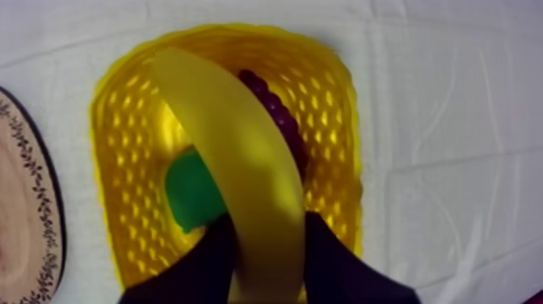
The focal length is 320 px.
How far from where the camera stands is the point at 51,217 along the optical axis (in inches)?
10.08

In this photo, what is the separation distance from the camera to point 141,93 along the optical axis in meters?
0.208

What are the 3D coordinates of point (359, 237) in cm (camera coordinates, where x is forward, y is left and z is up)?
(22.8, -6.0, -6.4)

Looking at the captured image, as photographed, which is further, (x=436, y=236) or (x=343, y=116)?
(x=436, y=236)

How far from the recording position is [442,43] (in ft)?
1.030

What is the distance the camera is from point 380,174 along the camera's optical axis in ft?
1.038

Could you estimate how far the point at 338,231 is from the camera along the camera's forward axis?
0.804 ft

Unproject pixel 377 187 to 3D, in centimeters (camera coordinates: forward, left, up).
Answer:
(31.8, -10.2, -3.6)

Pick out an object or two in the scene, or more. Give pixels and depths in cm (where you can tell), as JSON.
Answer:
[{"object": "banana", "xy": [242, 154]}, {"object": "yellow basket", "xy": [121, 121], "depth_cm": 19.7}, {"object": "green pear", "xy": [191, 194], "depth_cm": 22.5}]

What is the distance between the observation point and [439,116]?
1.055 feet

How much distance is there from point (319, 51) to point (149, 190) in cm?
16.5

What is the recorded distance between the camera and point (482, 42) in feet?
1.060

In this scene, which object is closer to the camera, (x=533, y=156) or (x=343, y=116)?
(x=343, y=116)

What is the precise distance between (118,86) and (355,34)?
9.01 inches

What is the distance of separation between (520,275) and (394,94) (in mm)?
394

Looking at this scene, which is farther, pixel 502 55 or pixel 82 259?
pixel 502 55

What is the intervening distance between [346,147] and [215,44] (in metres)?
0.115

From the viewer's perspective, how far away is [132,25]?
0.864 ft
